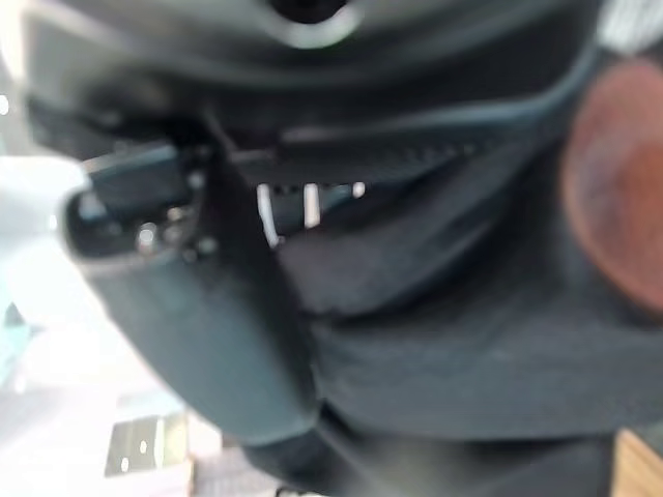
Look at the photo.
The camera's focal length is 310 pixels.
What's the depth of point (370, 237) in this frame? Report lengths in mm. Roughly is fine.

Maybe 86 mm.

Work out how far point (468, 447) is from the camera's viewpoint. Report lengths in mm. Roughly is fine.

105 mm from the camera.

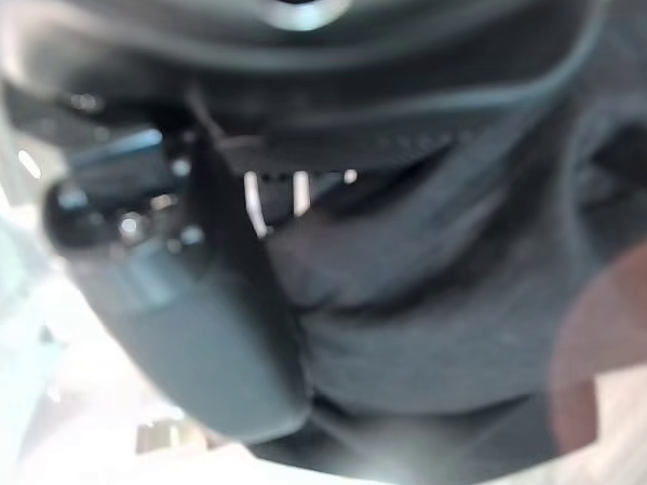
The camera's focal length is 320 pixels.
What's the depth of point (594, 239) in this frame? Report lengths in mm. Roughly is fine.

Maybe 89 mm.

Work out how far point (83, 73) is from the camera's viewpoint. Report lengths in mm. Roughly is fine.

49 mm from the camera.

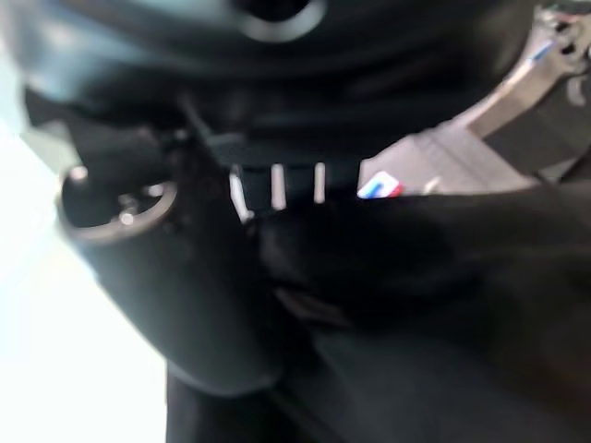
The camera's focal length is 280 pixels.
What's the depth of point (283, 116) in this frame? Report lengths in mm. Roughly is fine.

Maybe 56 mm.

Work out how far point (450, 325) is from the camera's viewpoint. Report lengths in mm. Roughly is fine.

77 mm from the camera.

